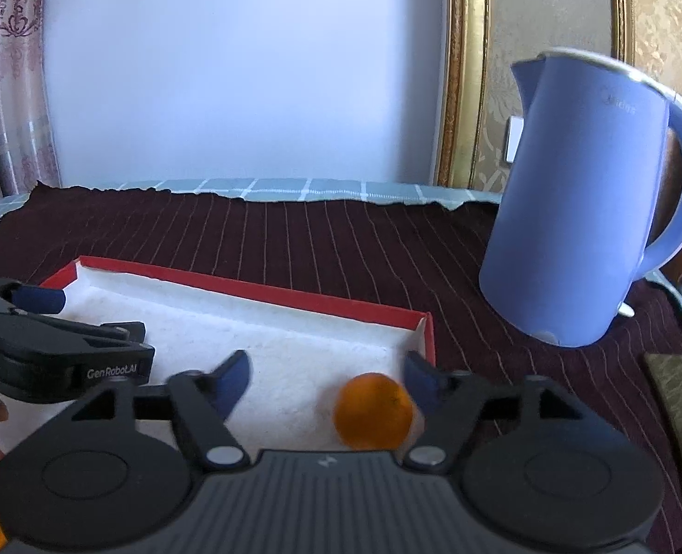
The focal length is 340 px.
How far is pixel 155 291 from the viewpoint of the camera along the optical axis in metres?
0.257

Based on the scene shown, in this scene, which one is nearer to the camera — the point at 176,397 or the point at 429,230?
the point at 176,397

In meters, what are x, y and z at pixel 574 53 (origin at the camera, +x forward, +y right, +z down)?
(0.162, 0.167, -0.156)

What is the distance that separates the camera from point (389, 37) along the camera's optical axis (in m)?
0.588

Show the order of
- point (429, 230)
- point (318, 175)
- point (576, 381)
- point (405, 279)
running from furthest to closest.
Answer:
point (318, 175) → point (429, 230) → point (405, 279) → point (576, 381)

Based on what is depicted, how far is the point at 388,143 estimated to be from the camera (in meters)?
0.720

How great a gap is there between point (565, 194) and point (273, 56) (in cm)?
68.4

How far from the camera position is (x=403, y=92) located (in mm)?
651

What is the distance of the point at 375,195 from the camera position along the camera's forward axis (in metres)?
0.516

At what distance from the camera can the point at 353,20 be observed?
1.890 feet

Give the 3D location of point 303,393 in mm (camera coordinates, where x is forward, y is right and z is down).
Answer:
(202, -23, 72)

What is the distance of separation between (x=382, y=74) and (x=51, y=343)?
73.2 centimetres

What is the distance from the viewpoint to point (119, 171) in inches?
33.23

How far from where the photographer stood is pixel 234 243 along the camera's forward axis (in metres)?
0.362

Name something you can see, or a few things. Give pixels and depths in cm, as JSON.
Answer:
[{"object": "blue kettle", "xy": [584, 219], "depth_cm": 20.3}, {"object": "orange", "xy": [374, 410], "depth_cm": 15.2}]

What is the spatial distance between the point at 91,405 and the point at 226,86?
812mm

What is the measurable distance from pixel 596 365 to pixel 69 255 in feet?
1.823

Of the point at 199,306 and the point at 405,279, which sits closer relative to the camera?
the point at 199,306
